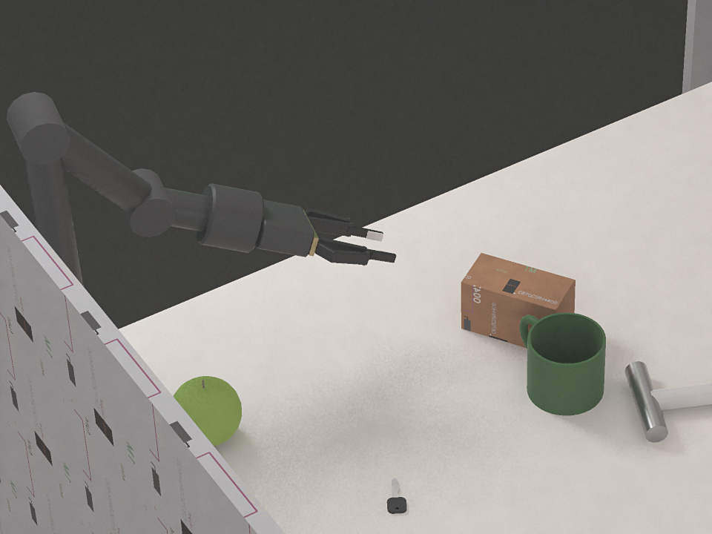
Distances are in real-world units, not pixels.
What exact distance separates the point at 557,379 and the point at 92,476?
0.640 m

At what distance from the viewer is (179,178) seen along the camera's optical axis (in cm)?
484.0

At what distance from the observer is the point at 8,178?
4856mm

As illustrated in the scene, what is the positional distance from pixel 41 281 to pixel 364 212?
228.2 centimetres

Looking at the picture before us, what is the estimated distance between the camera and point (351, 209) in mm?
4754

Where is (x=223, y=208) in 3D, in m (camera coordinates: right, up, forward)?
(-0.151, 0.066, 2.947)

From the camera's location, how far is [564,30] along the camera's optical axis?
5.155 metres

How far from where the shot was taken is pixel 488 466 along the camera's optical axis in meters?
2.963

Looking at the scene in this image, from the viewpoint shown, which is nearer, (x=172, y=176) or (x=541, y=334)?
(x=541, y=334)

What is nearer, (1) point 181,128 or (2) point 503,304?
(2) point 503,304

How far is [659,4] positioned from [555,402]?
2336 millimetres

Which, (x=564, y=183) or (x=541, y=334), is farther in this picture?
(x=564, y=183)

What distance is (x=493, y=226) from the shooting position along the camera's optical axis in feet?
10.778

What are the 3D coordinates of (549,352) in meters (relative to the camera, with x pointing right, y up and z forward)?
(0.229, -0.102, 3.070)

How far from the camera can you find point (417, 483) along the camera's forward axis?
9.667ft

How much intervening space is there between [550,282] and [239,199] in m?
0.397

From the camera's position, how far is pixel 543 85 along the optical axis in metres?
5.020
